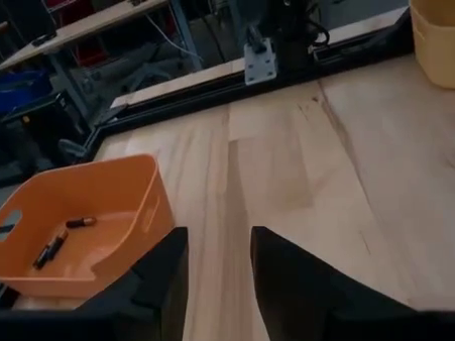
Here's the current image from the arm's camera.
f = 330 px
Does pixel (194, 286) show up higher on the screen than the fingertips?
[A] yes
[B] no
B
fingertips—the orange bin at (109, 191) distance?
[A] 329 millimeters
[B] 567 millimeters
A
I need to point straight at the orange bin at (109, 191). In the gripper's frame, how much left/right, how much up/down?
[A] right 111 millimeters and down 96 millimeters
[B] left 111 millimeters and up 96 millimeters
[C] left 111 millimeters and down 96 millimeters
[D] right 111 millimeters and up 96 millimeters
C
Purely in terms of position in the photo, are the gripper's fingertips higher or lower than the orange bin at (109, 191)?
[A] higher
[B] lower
B
